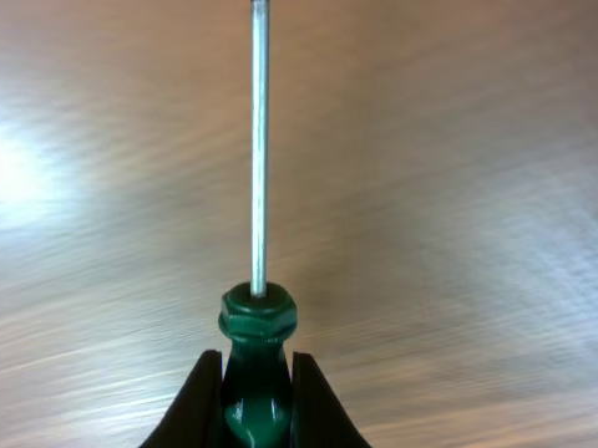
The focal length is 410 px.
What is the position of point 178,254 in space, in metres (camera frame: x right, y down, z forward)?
(-0.036, 0.009, 0.119)

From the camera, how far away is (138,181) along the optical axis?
0.366ft

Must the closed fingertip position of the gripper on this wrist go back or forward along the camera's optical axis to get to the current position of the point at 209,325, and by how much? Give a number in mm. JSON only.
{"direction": "forward", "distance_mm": 33}

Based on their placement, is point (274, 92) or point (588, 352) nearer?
point (274, 92)

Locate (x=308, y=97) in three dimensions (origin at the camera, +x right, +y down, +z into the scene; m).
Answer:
(0.002, -0.033, 0.105)

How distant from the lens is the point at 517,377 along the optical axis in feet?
0.44

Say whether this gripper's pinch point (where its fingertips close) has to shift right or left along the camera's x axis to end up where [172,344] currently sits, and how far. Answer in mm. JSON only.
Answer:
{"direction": "left", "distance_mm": 31}

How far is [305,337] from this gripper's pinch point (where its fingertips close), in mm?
36

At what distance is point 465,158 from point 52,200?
4.61 inches

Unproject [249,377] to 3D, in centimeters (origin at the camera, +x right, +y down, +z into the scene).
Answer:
(-1.0, 3.1, 8.1)

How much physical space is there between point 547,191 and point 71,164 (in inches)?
5.17

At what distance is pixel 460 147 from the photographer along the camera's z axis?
110 mm

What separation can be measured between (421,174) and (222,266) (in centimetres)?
6.2

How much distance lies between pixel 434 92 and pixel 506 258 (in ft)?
0.17

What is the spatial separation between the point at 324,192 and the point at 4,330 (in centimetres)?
11.7

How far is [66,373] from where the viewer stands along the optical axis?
0.13 m

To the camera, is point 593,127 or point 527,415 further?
point 527,415

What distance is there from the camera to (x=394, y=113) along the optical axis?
0.11 meters

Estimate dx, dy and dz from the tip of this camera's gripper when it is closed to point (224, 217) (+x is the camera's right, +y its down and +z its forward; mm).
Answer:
(-11, -36, 21)

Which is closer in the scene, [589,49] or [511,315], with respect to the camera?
[589,49]

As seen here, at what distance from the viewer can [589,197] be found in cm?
11.5

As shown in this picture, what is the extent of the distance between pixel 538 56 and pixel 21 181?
14.2 cm

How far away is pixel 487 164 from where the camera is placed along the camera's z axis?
112 mm

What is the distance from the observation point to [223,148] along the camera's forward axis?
109 mm

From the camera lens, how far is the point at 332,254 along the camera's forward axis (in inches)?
4.70
